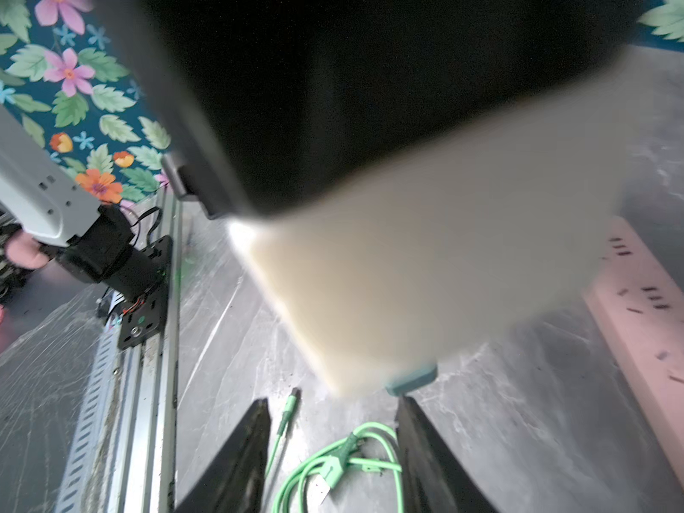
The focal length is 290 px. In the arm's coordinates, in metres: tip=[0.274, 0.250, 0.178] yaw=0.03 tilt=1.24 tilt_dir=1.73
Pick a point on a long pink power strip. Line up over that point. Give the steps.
Long pink power strip: pixel (666, 348)
Where the gripper would land: (404, 482)
Error right in the image ≈ 0.184 m
Error up in the image ≈ 0.059 m
Image right, in the arm's axes = (cos(yaw), sin(yaw)) = (cos(0.03), sin(0.03)) = (1.000, 0.030)
Image up, in the arm's axes = (-sin(yaw), cos(yaw)) = (-0.030, 1.000)
Move = error right * image right + error up * image up = 0.184 * (1.000, 0.030) + 0.059 * (-0.030, 1.000) = (0.182, 0.065) m
New position = tip + move = (0.274, 0.250) + (0.182, 0.065) = (0.456, 0.315) m
Length of the move = sqrt(0.182^2 + 0.065^2) = 0.193 m
Already lined up (within 0.02 m)? 0.193 >= 0.02, so no
